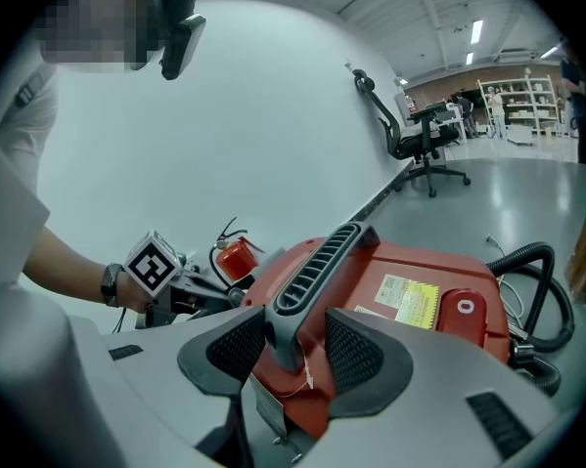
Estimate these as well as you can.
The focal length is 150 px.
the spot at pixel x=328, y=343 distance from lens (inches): 3.7
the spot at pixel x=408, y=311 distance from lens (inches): 3.4
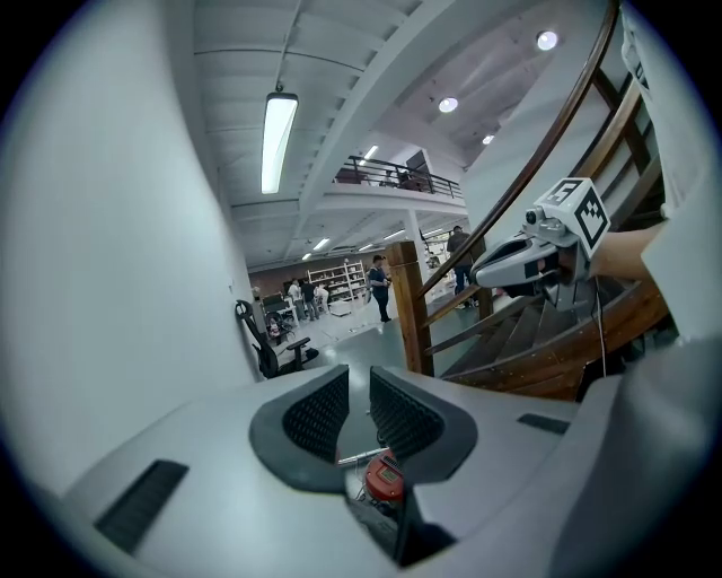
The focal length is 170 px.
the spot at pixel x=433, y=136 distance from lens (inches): 159.6
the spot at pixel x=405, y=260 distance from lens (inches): 42.3
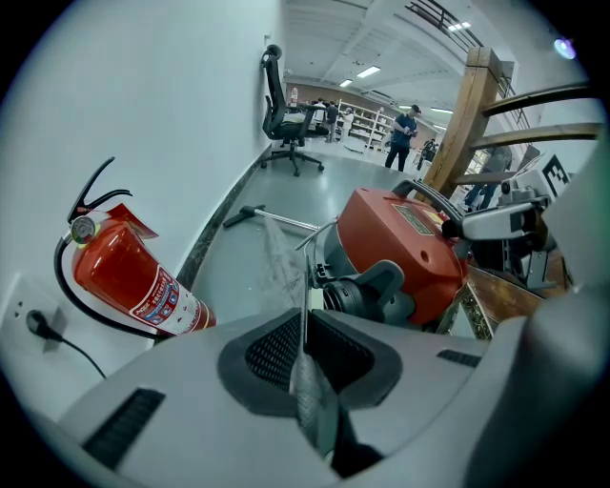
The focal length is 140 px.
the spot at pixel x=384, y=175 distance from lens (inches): 75.7
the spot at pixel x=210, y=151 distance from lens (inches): 19.7
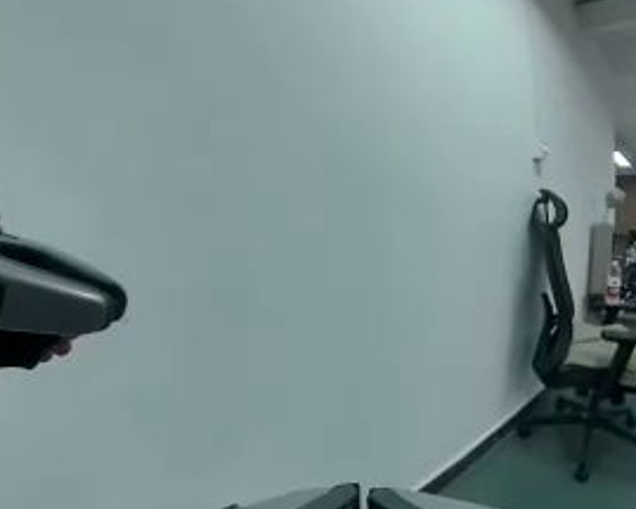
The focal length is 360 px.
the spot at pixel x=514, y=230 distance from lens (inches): 51.0
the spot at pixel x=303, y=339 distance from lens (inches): 29.9
